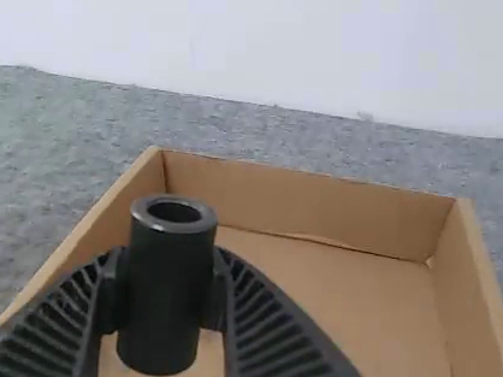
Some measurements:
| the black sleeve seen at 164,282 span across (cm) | 1.8 |
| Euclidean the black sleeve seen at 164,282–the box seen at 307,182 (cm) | 16.8 |
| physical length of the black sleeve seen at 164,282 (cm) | 3.8 |
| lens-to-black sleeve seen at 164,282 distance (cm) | 10.8 |
